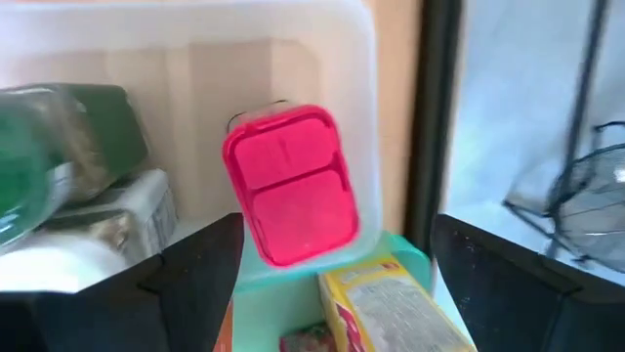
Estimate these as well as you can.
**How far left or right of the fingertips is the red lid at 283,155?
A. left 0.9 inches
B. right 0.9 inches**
A

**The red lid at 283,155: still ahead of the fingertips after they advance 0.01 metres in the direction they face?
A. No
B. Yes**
B

